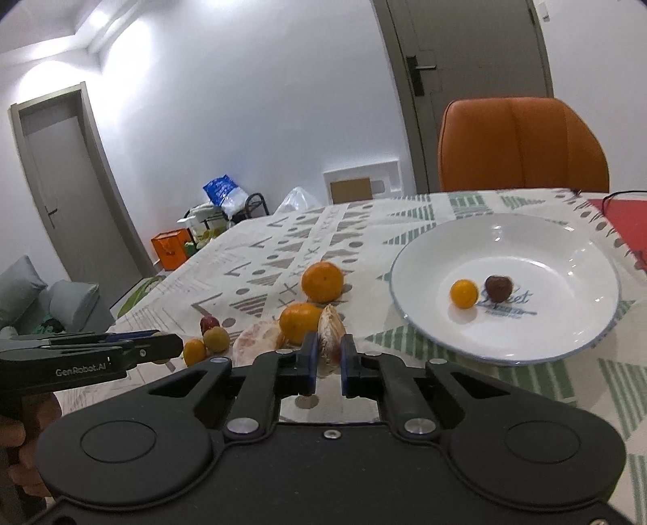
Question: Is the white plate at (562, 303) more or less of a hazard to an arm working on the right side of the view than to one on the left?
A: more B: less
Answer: A

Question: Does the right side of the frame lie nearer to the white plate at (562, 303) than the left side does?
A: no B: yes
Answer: B

